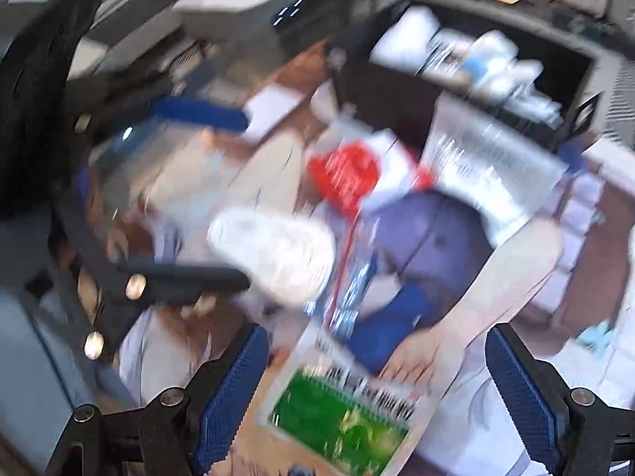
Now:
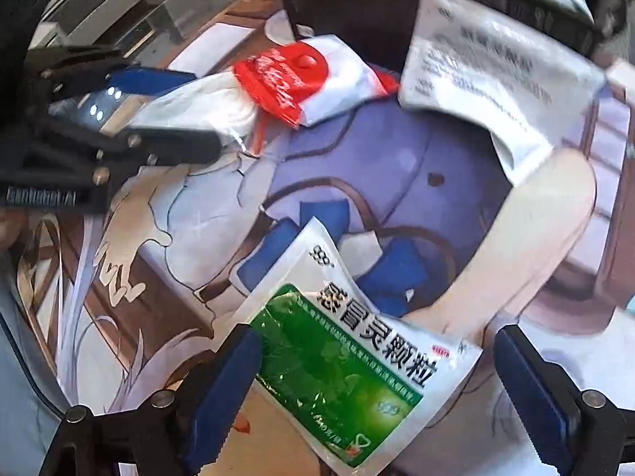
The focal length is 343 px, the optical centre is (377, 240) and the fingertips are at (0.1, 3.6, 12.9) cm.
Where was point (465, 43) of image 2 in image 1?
[465, 145]
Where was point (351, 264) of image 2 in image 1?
[376, 297]
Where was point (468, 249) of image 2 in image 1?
[460, 290]
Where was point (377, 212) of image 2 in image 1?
[397, 262]
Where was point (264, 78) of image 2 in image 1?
[331, 177]
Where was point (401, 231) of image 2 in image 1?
[413, 276]
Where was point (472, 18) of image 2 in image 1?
[472, 126]
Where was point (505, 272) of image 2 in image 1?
[484, 308]
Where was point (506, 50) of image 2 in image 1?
[495, 151]
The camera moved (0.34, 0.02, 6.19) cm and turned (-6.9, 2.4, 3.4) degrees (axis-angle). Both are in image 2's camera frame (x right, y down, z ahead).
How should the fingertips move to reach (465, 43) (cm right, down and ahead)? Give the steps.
Match in image 1: (465, 145)
Lens distortion: too large to triangulate
Estimated depth ≈ 12.9 cm
Right of the camera ≈ 3.8 cm
Down from the camera ≈ -8.7 cm
Offset = (right, down, depth) - fingertips = (3.8, -8.7, 12.9) - (0.1, 3.6, 12.9) = (3.7, -12.3, 0.0) cm
If I closed now, would that point be between the fingertips? no
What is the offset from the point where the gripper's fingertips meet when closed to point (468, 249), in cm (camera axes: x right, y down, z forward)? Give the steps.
Match in image 1: (460, 290)
Lens distortion: small
Without the rotation = (460, 290) rotated by (6.9, -2.4, -3.4) degrees = (446, 244)
Parallax in x = 446 - 468 = -22 px
Pixels from centre = 446 - 377 = 69 px
Depth = (focal length · move right - pixels from centre · move ahead) / parallax = (343 · 0.34 - 69 · 6.19) / (-22) = (116.62 - 427.11) / (-22) = -310.49 / (-22) = 14.1 cm
Right of the camera = (x - centre x) · depth / focal length = (468 - 377) · 14.1 / 343 = 3.7 cm
Down from the camera = (y - centre y) · depth / focal length = (249 - 240) · 14.1 / 343 = 0.4 cm
Offset = (right, down, depth) - fingertips = (3.7, 0.4, 14.1) - (0.1, 3.6, 12.9) = (3.6, -3.2, 1.2) cm
If I closed now, would that point be between the fingertips? no
